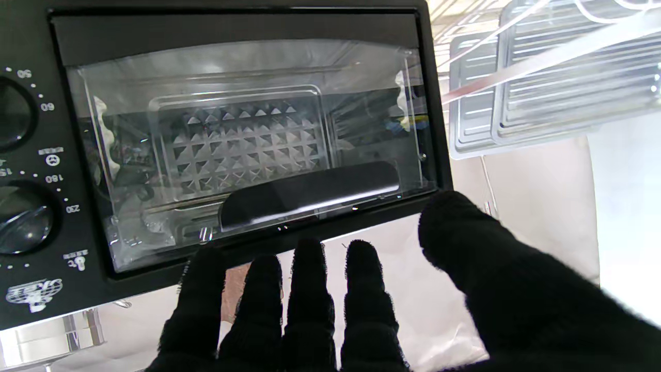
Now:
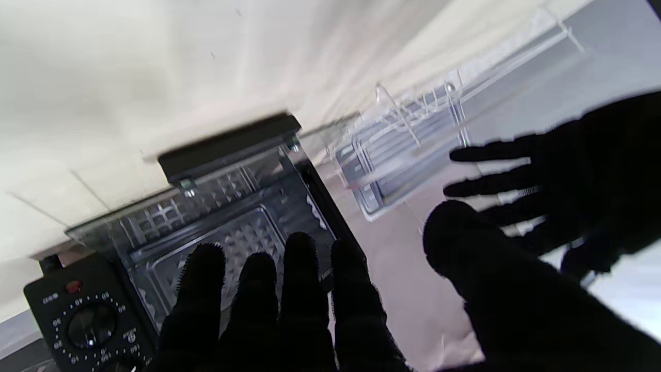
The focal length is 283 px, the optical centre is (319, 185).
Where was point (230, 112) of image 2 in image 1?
out of view
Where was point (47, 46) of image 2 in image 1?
out of view
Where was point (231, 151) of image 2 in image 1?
out of view
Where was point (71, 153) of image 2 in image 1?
out of view
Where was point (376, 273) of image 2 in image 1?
hidden
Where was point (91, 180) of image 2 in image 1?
out of view
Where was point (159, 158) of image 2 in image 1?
out of view
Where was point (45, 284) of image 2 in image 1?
out of view
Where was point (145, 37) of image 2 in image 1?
out of view
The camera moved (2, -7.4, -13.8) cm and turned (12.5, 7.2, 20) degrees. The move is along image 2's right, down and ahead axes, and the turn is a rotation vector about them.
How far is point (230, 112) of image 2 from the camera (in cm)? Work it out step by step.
Match in image 1: out of view, so can't triangulate
Depth ≈ 19.9 cm
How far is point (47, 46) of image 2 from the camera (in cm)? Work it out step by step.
Match in image 1: out of view, so can't triangulate
Depth ≈ 8.8 cm
